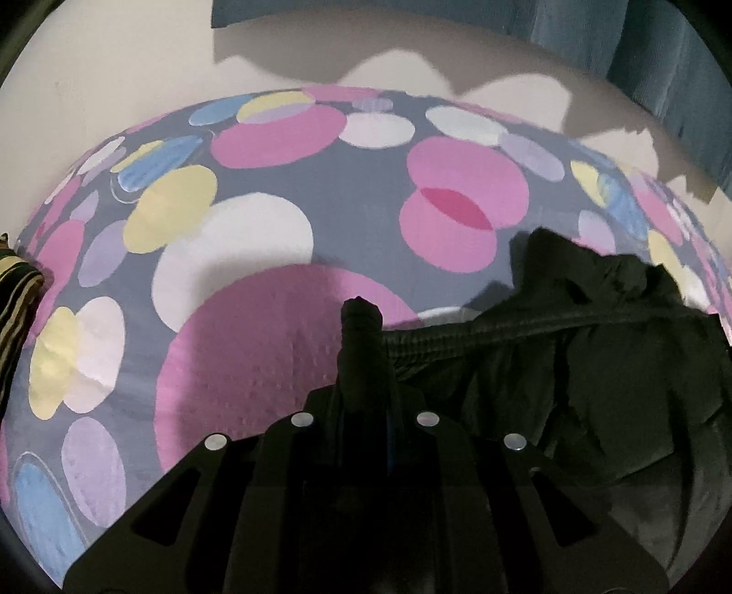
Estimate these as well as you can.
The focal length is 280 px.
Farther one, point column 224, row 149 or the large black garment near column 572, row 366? point column 224, row 149
